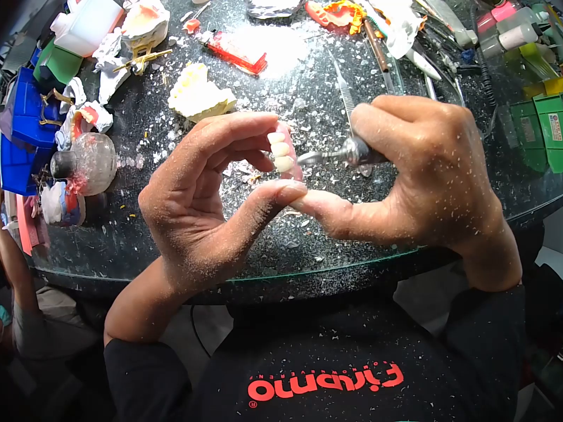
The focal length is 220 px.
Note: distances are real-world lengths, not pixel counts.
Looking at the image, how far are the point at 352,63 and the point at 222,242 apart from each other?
0.692ft

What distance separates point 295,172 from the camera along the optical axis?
110mm

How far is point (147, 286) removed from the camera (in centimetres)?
15.7

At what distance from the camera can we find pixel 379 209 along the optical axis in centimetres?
10.5

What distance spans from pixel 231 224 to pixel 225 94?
13.1cm

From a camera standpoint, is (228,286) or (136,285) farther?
(228,286)

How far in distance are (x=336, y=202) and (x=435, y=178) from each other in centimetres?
5.1

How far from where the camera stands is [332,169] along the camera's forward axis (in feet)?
0.66

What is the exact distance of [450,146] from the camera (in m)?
0.07

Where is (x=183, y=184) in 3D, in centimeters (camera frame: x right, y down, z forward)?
(-4.9, -1.3, 10.1)

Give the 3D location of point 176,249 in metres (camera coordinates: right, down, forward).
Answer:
(-0.060, 0.022, 0.111)

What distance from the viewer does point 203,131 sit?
9.7 centimetres

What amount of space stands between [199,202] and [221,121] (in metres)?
0.06

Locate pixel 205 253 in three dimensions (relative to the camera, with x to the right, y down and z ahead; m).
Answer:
(-0.043, 0.024, 0.116)

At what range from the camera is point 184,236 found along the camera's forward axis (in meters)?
0.11

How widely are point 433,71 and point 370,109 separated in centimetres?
15.8

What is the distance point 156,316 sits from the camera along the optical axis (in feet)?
0.56

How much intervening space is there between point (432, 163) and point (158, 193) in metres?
0.13

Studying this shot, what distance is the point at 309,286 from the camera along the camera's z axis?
0.734 ft
